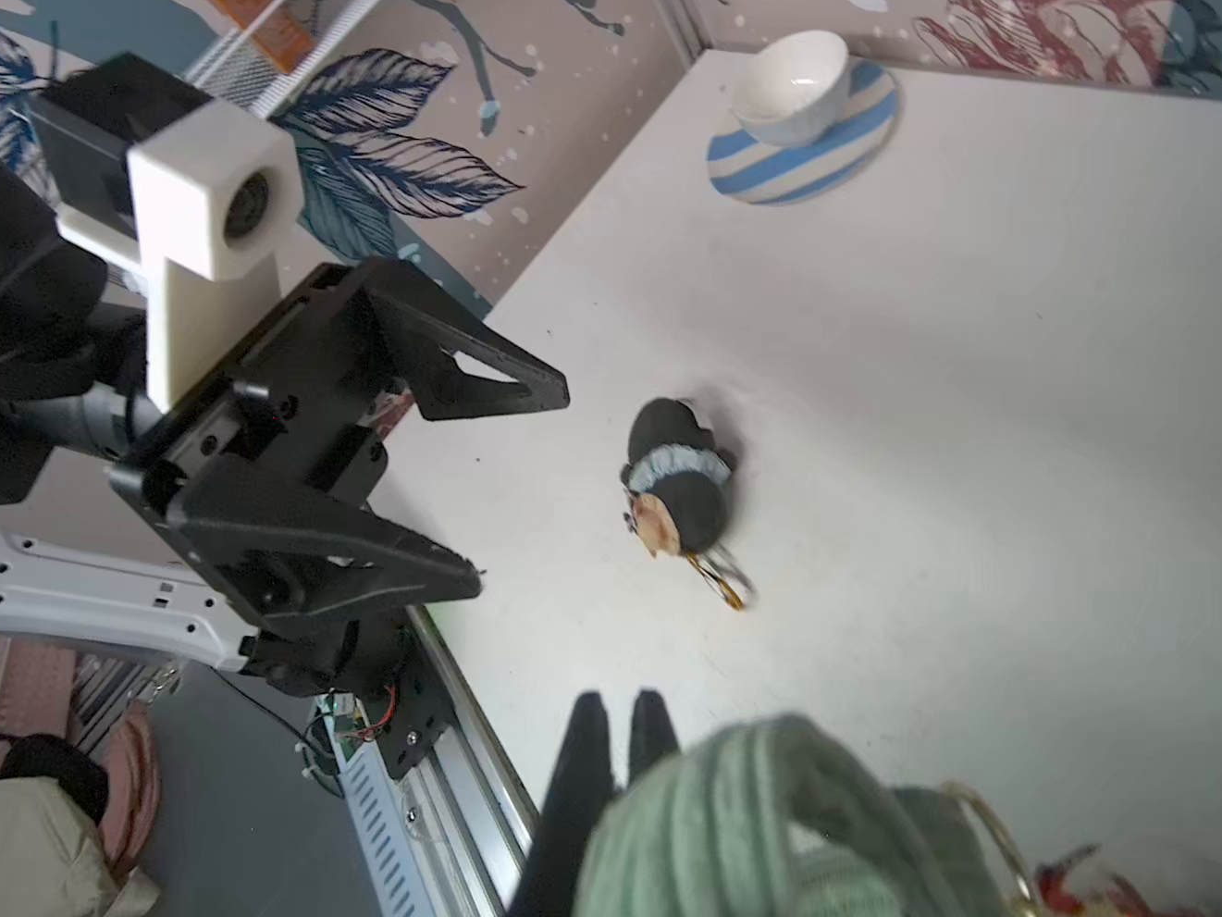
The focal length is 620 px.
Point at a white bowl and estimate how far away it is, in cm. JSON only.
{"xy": [783, 81], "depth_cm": 65.8}
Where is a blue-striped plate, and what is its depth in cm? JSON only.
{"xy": [758, 174], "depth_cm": 66.7}
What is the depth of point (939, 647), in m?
0.386
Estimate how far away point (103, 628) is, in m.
0.422
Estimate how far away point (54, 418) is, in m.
0.226
